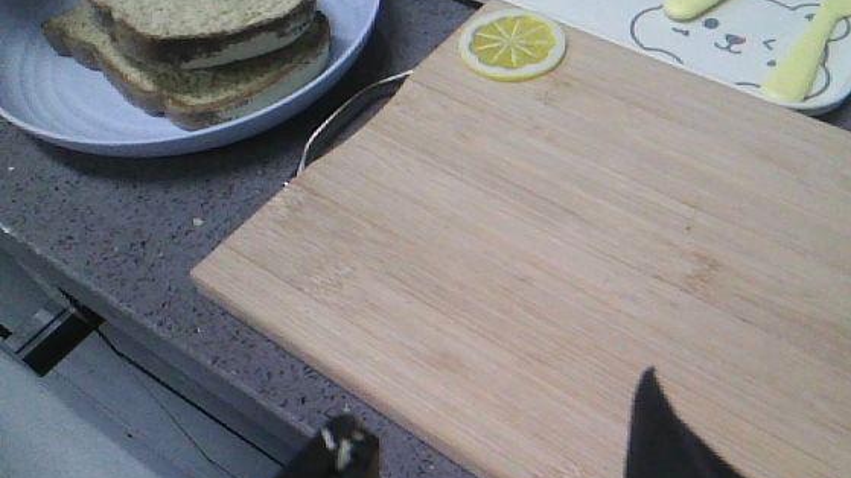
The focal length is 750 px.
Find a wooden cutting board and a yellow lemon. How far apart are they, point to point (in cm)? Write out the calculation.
Wooden cutting board: at (509, 247), depth: about 33.2 cm
Yellow lemon: at (512, 44), depth: about 40.9 cm
Gap in the image plane: about 11.2 cm
Depth gap = 40.9 - 33.2 = 7.7 cm
Straight-line distance = sqrt(gap in the image plane^2 + depth gap^2) = sqrt(11.2^2 + 7.7^2) = 13.6 cm
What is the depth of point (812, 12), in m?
0.444
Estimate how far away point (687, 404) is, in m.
0.286
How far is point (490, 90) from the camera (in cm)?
39.5
